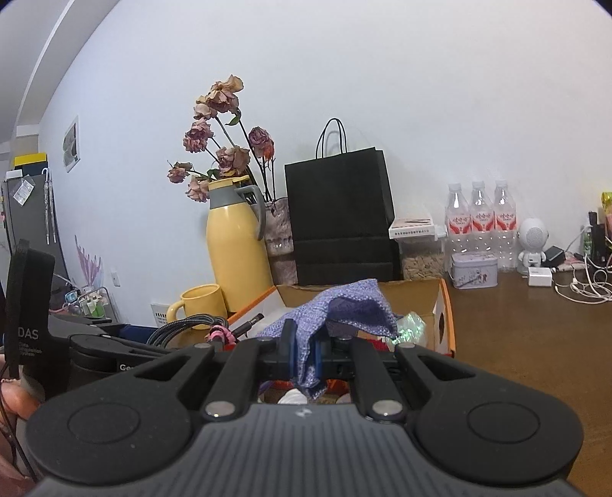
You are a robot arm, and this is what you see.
[request] Estimate depth: the point at x=469, y=348. Give it in m.
[reply] 0.355
[request] Estimate the distance from the camera to the point at x=502, y=152. Give it in m.
[reply] 0.553
[request] Am I right that the point at x=189, y=270 is closer to the camera than the point at x=129, y=274, or not?
[reply] Yes.
